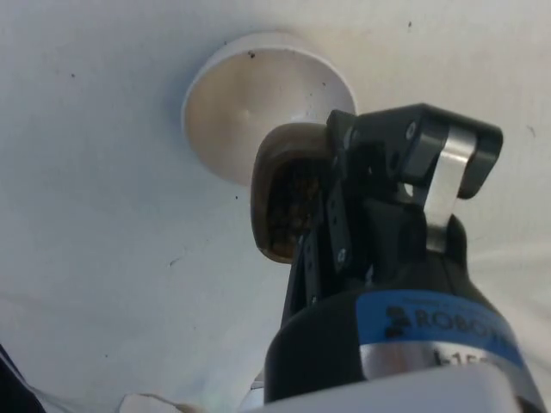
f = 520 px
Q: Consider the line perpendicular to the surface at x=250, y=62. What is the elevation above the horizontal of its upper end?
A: Approx. 81 degrees
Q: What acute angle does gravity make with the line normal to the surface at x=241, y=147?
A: Approx. 68 degrees
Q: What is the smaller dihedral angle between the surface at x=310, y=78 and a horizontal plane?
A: Approx. 15 degrees
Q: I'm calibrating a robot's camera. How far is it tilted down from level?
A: Approx. 46 degrees
